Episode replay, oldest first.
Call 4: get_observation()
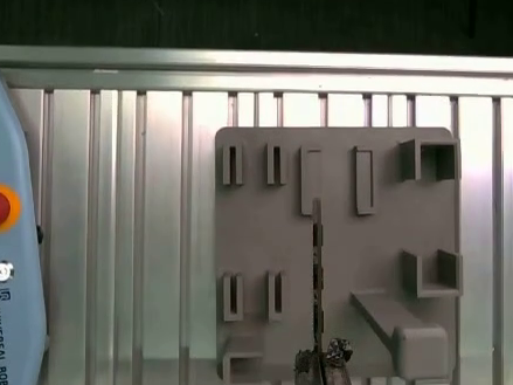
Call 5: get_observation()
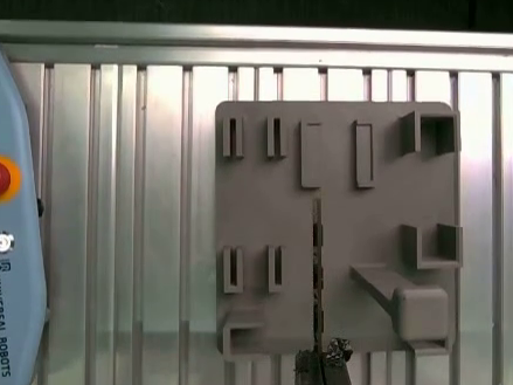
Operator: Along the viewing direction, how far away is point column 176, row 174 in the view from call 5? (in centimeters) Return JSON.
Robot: {"answer_cm": 40.4}
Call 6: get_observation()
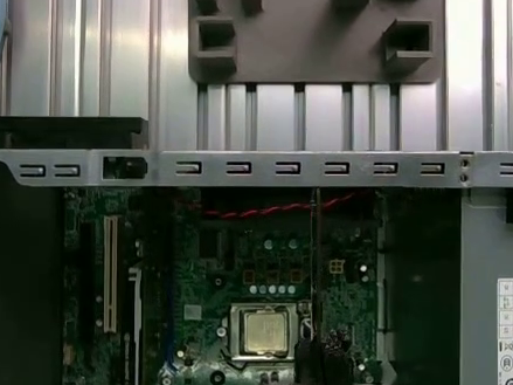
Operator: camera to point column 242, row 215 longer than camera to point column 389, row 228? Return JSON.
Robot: {"answer": false}
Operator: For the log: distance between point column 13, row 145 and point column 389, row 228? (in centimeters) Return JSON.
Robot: {"answer_cm": 26.0}
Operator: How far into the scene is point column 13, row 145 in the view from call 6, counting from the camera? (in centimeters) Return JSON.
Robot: {"answer_cm": 22.6}
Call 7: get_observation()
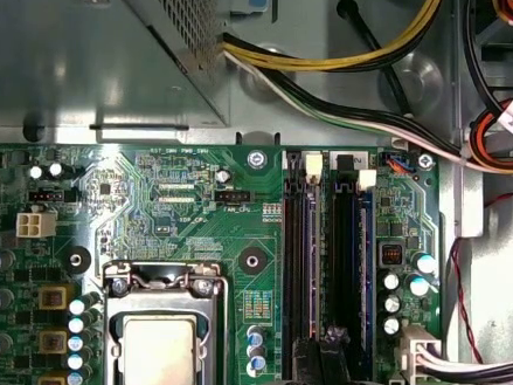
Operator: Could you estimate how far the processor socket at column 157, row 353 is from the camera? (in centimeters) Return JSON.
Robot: {"answer_cm": 19.6}
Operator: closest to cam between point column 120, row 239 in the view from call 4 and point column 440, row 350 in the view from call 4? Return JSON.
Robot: {"answer": "point column 440, row 350 in the view from call 4"}
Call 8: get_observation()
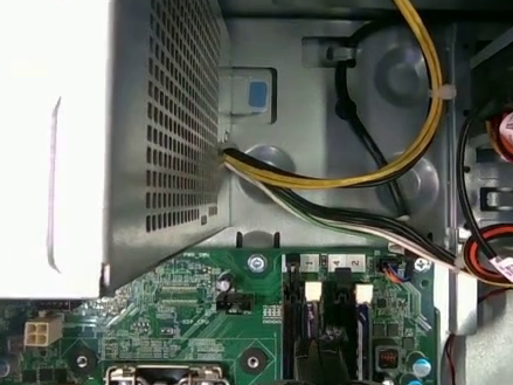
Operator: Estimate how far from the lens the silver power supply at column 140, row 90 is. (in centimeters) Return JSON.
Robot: {"answer_cm": 8.2}
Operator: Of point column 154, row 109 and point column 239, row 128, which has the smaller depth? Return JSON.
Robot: {"answer": "point column 154, row 109"}
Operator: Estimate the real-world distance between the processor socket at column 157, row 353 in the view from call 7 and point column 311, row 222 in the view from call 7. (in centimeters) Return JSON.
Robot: {"answer_cm": 8.4}
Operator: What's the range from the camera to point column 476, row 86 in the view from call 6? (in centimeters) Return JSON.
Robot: {"answer_cm": 37.0}
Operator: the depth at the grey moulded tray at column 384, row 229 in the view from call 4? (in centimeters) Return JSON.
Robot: {"answer_cm": 39.7}
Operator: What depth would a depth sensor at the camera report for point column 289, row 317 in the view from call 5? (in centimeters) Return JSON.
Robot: {"answer_cm": 40.1}
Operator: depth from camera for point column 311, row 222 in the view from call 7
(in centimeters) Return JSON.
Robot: {"answer_cm": 19.1}
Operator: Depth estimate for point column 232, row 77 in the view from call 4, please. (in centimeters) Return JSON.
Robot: {"answer_cm": 40.3}
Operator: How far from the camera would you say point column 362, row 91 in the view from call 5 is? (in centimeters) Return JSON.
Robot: {"answer_cm": 40.4}
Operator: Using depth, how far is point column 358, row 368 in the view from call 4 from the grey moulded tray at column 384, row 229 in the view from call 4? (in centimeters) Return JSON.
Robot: {"answer_cm": 12.2}
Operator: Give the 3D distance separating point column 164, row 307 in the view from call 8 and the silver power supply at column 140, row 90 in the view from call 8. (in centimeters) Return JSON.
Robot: {"answer_cm": 14.6}
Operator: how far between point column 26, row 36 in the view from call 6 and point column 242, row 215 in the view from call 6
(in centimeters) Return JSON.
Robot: {"answer_cm": 27.7}
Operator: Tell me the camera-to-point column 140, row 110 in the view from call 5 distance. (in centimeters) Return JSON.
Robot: {"answer_cm": 40.6}
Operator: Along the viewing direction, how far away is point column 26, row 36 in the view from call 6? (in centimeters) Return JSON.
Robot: {"answer_cm": 37.9}
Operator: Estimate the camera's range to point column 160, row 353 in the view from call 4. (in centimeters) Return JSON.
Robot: {"answer_cm": 40.7}
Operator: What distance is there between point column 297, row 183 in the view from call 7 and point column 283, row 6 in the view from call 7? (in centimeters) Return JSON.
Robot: {"answer_cm": 8.4}
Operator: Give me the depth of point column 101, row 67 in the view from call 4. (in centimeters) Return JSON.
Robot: {"answer_cm": 40.9}
